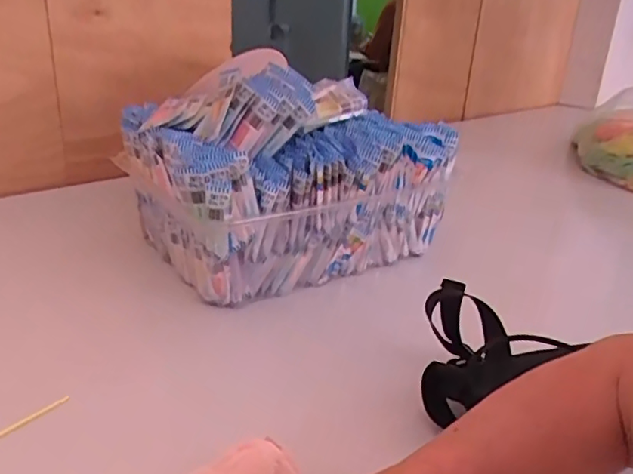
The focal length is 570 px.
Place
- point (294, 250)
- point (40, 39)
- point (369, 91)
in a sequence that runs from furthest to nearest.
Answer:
point (369, 91) > point (40, 39) > point (294, 250)

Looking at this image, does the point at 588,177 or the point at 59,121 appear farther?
the point at 588,177

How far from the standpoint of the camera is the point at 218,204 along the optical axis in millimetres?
626

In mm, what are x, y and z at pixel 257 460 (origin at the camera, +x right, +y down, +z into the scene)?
(-43, 163, 415)

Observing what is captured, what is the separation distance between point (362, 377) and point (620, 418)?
21.08 inches

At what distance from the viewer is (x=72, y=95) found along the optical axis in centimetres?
107.1

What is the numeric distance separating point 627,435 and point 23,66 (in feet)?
3.564

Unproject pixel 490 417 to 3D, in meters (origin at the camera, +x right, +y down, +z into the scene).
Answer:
(0.109, 0.112, 0.355)

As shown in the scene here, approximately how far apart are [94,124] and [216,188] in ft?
2.011

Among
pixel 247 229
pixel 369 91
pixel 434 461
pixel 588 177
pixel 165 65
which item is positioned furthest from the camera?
pixel 369 91

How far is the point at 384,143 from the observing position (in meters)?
0.734

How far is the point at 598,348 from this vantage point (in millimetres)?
363

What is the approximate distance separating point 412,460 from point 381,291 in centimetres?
50.2

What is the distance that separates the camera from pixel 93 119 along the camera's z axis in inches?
43.66

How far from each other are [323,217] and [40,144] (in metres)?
0.682

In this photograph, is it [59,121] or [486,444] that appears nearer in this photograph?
[486,444]

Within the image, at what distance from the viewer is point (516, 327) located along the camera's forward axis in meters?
1.740

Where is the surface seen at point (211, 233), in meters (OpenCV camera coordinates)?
(-0.120, -0.004, 0.650)

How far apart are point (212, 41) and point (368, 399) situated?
2.530 feet

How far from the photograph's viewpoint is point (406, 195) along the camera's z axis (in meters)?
0.801

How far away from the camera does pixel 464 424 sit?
357 mm

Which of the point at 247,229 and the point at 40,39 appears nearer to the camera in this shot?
the point at 247,229

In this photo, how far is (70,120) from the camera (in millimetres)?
1096
